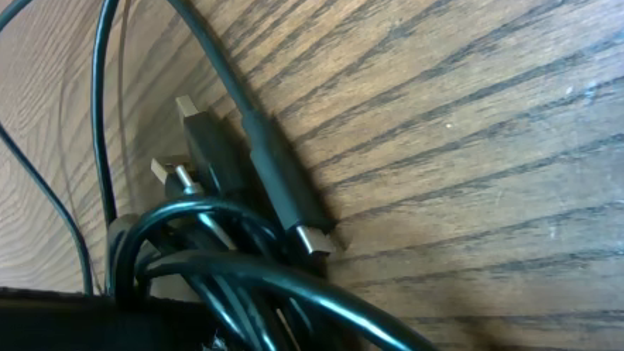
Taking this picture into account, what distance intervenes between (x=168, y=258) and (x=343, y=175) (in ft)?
0.152

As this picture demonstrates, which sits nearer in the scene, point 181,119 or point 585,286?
point 585,286

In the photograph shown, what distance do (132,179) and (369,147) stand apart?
0.127 m

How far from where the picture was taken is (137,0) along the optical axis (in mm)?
172

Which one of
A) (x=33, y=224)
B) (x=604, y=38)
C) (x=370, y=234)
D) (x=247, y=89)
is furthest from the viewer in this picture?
(x=33, y=224)

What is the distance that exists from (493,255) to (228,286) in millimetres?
57

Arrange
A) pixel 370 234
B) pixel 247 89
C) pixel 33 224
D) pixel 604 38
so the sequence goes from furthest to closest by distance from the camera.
pixel 33 224, pixel 247 89, pixel 370 234, pixel 604 38

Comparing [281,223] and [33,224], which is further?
[33,224]

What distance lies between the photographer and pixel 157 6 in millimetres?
160

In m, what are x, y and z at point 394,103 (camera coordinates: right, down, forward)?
(0.016, -0.014, 0.092)

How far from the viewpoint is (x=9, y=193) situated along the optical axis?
0.378 metres

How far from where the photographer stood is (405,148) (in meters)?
0.091

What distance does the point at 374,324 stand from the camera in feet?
0.248

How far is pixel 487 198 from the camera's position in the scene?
7.9cm

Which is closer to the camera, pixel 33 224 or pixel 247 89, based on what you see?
pixel 247 89

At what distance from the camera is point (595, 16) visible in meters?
0.066

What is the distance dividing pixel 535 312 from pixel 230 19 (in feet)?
0.345

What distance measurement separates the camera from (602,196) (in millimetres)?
66

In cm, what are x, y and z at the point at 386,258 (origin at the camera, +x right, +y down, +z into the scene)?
(1.6, 1.8, 9.6)

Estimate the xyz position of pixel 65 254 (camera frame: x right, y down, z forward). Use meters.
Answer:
(-0.148, 0.047, 0.272)

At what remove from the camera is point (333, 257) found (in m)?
0.107

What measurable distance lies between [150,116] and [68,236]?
135mm

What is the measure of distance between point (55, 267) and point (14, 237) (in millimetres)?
118
